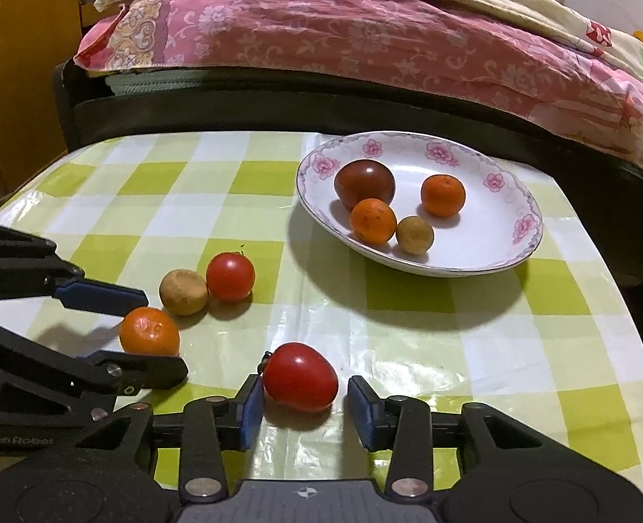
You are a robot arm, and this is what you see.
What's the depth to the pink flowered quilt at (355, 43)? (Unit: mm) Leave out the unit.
303
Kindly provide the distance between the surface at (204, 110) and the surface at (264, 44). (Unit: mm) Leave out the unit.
100
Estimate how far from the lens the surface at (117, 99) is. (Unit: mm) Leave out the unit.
355
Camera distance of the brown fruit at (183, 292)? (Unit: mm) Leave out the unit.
182
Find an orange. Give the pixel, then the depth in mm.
(149, 332), 154 millimeters
